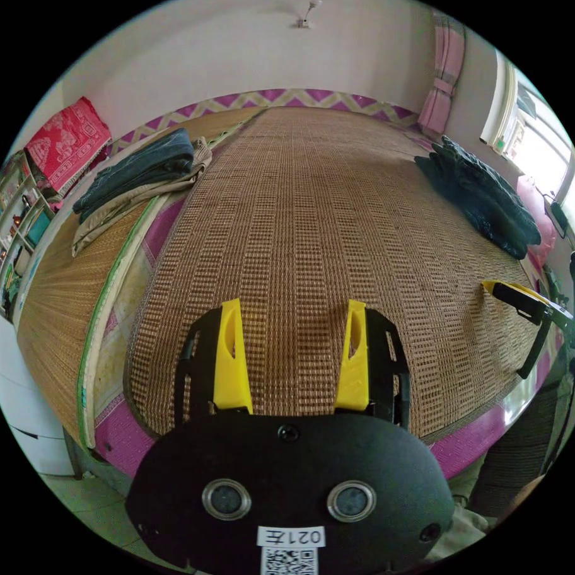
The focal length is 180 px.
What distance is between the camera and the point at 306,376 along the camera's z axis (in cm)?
12.8

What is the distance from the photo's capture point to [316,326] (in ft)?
0.482

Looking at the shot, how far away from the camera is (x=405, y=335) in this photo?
0.445 feet

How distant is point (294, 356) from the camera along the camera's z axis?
138mm

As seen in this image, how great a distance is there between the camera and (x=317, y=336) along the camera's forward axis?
0.470 feet

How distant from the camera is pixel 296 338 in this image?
146mm

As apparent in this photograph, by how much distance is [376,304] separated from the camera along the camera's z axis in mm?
151

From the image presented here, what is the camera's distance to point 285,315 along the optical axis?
158mm
